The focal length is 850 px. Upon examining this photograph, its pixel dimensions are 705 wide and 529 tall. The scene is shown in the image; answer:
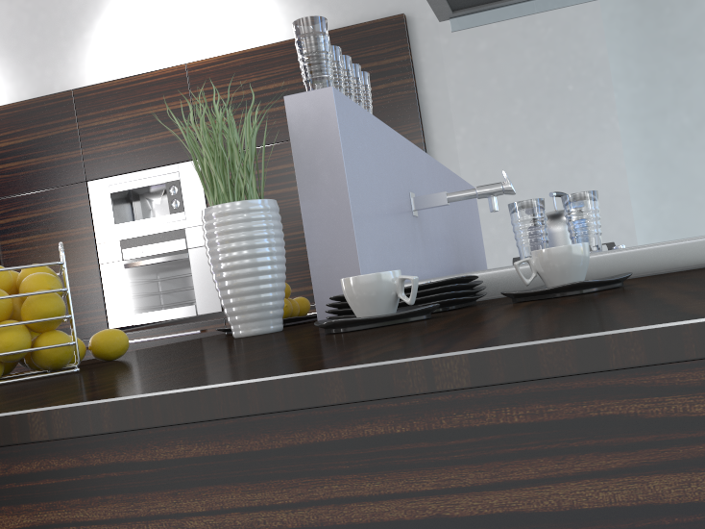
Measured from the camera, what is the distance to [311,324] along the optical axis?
176cm

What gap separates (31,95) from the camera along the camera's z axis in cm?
573

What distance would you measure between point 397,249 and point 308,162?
1.33ft

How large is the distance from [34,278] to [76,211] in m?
4.66

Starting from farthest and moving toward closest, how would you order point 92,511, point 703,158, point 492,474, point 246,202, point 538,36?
1. point 703,158
2. point 538,36
3. point 246,202
4. point 92,511
5. point 492,474

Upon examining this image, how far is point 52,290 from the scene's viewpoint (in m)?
1.08

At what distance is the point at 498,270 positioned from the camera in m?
1.55

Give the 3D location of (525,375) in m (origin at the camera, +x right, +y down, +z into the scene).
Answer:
(0.10, 0.06, 0.47)

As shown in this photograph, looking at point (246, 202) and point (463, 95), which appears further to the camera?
point (463, 95)

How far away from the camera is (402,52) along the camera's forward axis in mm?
5005

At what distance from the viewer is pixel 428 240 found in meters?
2.40

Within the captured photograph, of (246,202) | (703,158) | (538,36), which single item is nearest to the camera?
(246,202)

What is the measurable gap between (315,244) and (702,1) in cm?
474

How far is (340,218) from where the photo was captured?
5.35ft

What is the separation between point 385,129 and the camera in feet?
6.75

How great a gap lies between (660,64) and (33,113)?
4091mm

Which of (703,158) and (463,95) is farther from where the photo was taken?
(703,158)

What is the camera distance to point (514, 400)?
0.47 metres

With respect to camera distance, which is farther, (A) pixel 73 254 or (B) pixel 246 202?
(A) pixel 73 254

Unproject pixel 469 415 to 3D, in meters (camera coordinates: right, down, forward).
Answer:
(0.07, 0.09, 0.48)

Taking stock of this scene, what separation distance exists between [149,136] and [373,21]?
1577 millimetres

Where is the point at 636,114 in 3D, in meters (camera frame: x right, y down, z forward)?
(1.86, -0.98, 5.54)

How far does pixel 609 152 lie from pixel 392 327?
4.10 m
